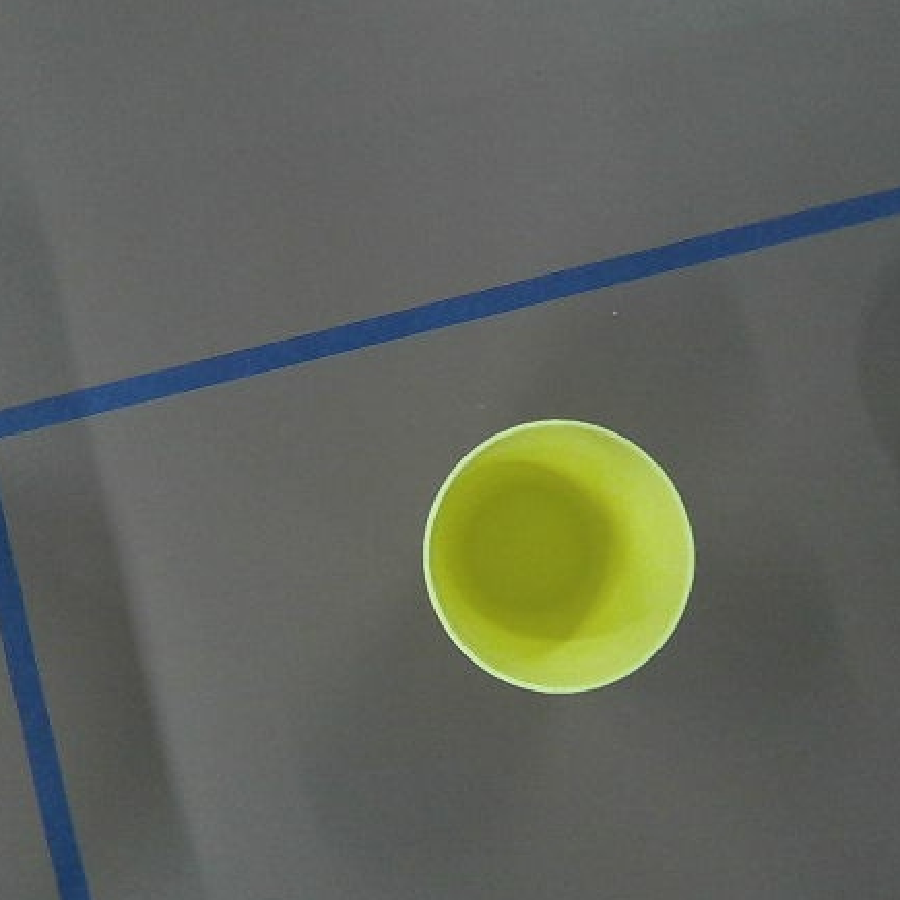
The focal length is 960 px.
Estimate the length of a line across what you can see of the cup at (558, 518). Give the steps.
Physical size ≈ 8.1 cm
Endpoints: (558, 420), (558, 692)
Size in pixels = 692 − 420 = 272 px
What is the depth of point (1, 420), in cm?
35.3
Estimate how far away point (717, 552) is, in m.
0.343
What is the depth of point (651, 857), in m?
0.332
